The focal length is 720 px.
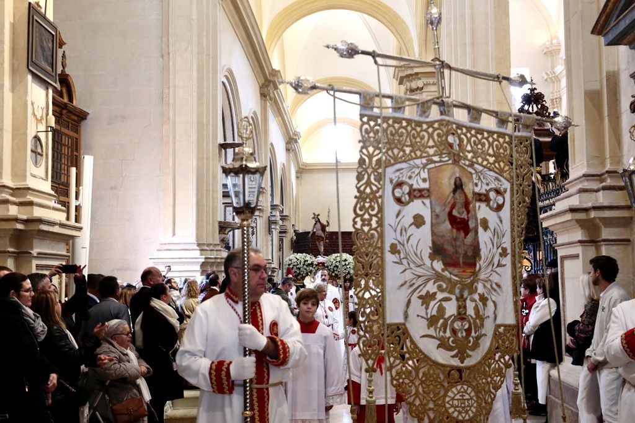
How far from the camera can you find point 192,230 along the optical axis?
43.2 ft

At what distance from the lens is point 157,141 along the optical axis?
13.2 m

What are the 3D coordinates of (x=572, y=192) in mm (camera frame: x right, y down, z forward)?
(2214, -161, 6281)

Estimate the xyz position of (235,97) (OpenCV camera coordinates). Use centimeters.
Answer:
(-217, -301, 1911)

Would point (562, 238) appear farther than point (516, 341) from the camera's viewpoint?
Yes

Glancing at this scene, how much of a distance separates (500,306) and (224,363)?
5.31ft

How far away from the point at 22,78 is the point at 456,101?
5.37m

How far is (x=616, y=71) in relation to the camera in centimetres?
616

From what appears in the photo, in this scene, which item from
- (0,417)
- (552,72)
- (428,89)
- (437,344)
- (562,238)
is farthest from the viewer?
(552,72)

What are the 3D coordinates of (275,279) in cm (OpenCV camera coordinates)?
(-164, 263, 2795)

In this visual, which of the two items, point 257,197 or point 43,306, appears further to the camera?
point 43,306

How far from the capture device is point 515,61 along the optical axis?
25062mm

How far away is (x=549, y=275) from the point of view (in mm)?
7648

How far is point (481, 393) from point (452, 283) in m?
0.64

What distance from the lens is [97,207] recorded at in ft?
43.0

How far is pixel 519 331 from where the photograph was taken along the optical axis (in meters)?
4.25

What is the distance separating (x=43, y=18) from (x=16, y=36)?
47 cm

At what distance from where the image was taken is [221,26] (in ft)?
54.1

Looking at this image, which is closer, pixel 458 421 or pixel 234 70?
pixel 458 421

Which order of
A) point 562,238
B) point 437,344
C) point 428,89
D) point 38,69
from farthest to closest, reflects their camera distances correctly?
point 428,89 → point 38,69 → point 562,238 → point 437,344

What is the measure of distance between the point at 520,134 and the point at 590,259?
1601 millimetres

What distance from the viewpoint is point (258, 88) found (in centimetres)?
2442

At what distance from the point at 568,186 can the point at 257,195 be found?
352 centimetres
